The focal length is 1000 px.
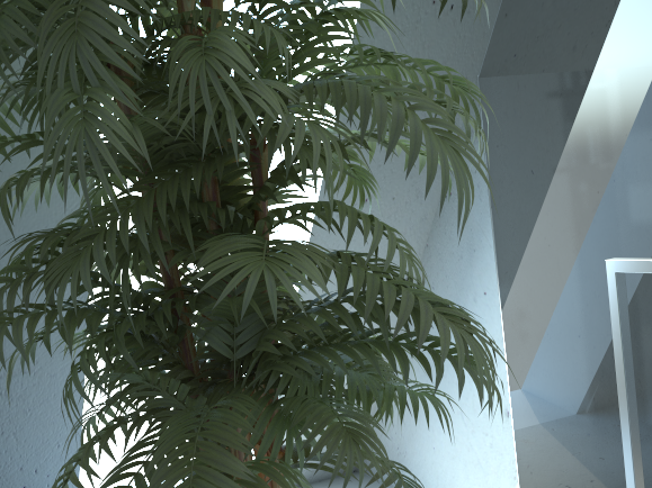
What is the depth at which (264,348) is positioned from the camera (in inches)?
55.5

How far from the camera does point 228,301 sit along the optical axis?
55.9 inches

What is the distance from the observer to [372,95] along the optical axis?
1418mm

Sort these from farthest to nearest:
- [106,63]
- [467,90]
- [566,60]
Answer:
[566,60] > [467,90] > [106,63]

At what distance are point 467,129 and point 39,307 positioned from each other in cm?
74

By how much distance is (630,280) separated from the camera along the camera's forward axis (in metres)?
2.44

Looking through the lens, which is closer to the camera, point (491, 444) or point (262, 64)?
point (262, 64)

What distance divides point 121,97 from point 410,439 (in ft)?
8.06

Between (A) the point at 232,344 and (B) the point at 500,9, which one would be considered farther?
(B) the point at 500,9

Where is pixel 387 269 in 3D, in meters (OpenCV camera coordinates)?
(0.09, 0.04, 1.44)

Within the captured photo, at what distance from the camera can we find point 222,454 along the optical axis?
1235 mm

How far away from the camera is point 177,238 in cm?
162

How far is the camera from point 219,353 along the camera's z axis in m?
1.56

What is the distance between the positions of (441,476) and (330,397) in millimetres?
1910

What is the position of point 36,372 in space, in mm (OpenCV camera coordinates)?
(-820, 365, 2801)

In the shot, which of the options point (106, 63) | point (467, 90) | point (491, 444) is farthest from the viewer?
point (491, 444)

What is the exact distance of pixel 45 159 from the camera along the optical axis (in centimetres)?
119

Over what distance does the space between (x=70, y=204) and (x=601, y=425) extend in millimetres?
1478

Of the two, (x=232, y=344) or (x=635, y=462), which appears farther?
(x=635, y=462)

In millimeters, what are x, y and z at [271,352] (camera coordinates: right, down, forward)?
(-76, 152, 1390)

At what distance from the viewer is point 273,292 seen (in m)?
1.17

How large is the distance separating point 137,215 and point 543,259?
1577 mm

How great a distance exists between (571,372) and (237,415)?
1563mm
